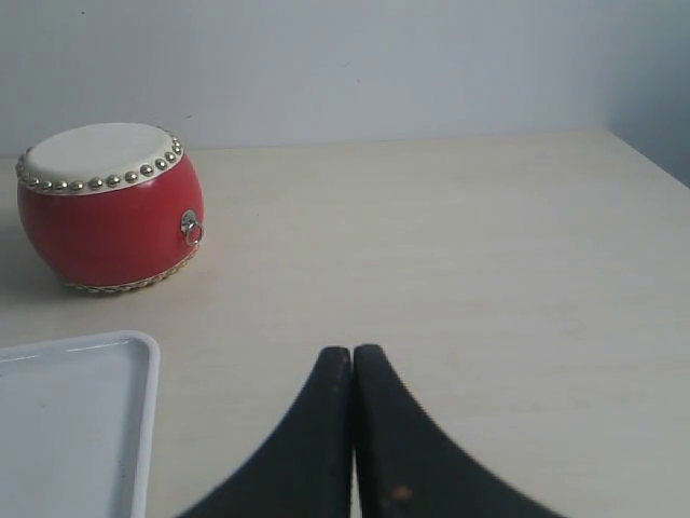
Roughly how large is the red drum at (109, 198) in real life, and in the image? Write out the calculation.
Actual size ≈ 14.4 cm
Edge pixels: (91, 125), (132, 289)
Apparent size = sqrt((132 - 91)^2 + (289 - 125)^2) = 169 px
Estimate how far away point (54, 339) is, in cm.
39.1
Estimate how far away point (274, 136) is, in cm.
68.4
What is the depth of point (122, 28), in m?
0.596
